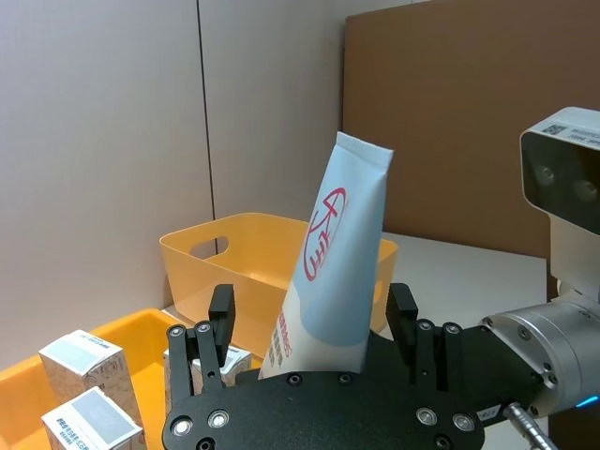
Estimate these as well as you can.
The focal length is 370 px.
**Question:** Would the tube at (x=328, y=273) be more than 20 centimeters from the camera in this shot? Answer in JSON.
**Answer:** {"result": false}

**Question:** Depth-wise, which is further back, the spot at pixel (x=107, y=189) or the spot at pixel (x=258, y=382)? Answer in JSON.
**Answer:** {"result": "spot at pixel (x=107, y=189)"}

**Question:** Compared with the spot at pixel (x=113, y=226), is the spot at pixel (x=404, y=202) closer to the camera? Answer in JSON.
**Answer:** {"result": false}

**Question:** the depth at the spot at pixel (x=419, y=19)? Answer in centimetres. Answer in JSON.
**Answer:** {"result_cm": 77.7}

**Question:** From where this photo was taken, how far away is the spot at pixel (x=412, y=224)? Answer in centimetres. Answer in JSON.
**Answer:** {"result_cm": 90.4}

**Question:** Tell me if the spot at pixel (x=61, y=426) is beyond 10 centimeters from the camera. Answer in JSON.
**Answer:** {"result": true}

